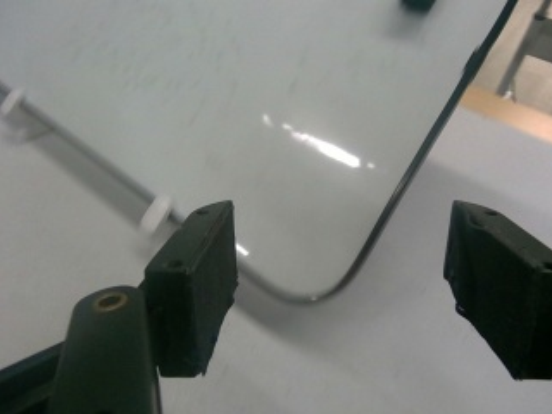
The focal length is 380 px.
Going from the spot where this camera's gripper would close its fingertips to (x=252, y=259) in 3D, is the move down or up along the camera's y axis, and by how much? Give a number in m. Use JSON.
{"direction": "down", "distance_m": 0.021}

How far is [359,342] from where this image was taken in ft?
0.664

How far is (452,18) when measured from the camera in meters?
0.175

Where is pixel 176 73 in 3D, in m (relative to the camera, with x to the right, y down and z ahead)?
(-0.061, -0.083, 0.239)

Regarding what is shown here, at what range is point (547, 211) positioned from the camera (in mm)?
272

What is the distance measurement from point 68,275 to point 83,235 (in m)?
0.029

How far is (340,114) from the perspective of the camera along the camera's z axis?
191 mm

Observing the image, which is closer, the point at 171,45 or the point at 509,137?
the point at 171,45

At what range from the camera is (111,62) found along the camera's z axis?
0.264 m

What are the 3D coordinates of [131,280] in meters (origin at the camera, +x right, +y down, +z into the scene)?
(-0.084, 0.043, 0.228)

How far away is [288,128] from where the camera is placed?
7.92 inches

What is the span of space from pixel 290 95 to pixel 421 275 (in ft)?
0.450

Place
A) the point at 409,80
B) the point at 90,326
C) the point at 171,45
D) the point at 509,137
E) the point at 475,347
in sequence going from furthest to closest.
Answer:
1. the point at 509,137
2. the point at 171,45
3. the point at 475,347
4. the point at 409,80
5. the point at 90,326

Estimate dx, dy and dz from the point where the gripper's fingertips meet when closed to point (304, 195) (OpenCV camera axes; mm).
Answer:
(-4, -12, 80)

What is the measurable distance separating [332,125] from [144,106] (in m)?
0.126

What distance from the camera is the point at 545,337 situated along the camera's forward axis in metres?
0.067

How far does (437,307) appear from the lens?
0.711ft

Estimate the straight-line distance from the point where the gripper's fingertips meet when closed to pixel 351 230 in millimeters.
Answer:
70

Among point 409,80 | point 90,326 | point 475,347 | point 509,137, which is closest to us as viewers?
point 90,326

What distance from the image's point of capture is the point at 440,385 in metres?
0.187

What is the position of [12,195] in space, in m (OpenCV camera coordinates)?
(-0.180, -0.008, 0.272)

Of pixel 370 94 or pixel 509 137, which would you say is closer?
pixel 370 94

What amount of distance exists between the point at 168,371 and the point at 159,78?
21.0 centimetres

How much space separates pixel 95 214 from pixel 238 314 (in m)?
0.124

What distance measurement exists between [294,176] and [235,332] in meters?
0.090

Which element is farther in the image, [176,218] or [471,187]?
[471,187]

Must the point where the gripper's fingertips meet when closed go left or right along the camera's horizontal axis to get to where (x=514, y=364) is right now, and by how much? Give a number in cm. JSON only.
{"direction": "right", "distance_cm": 2.9}
